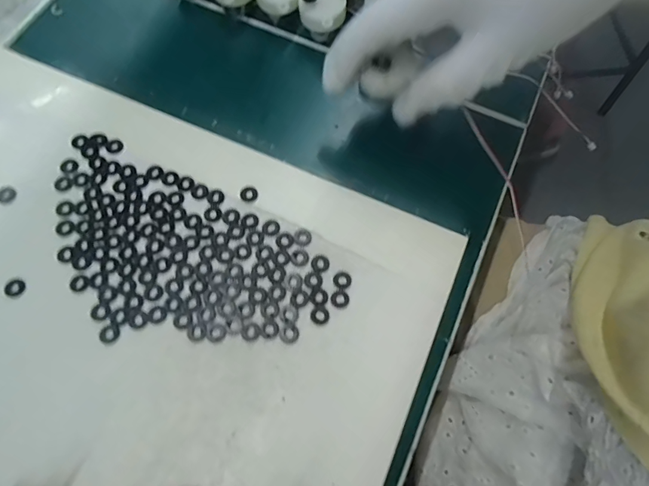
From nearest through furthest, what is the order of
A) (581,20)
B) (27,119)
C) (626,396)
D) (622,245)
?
(581,20) → (626,396) → (27,119) → (622,245)

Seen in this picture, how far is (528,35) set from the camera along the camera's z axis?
0.637 ft

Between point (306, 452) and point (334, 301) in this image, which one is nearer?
point (306, 452)

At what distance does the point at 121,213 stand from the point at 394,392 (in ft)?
0.618

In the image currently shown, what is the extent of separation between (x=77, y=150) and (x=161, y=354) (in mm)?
142

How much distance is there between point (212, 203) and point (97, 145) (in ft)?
0.280

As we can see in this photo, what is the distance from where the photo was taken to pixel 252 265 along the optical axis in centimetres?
24.3

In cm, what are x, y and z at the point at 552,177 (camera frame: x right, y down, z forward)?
(71.8, -20.6, 132.7)

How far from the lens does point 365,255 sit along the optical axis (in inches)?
9.74

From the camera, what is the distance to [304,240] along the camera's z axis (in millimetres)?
247

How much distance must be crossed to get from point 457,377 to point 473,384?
13mm

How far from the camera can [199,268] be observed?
24.1cm

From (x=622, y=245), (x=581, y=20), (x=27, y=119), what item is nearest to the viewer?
(x=581, y=20)

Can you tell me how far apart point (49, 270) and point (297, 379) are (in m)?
0.152

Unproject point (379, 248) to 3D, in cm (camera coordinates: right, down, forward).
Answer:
(3.2, 0.3, 24.9)

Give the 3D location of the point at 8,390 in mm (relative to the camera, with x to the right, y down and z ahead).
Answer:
(-162, 76, 216)

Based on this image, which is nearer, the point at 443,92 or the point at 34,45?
the point at 443,92

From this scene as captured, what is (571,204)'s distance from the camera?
1.339 meters

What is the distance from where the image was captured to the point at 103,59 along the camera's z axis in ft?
0.957

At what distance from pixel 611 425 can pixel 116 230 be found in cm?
29.7

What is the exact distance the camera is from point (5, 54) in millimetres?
291

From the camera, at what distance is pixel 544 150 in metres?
1.060

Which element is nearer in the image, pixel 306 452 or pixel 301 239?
pixel 306 452
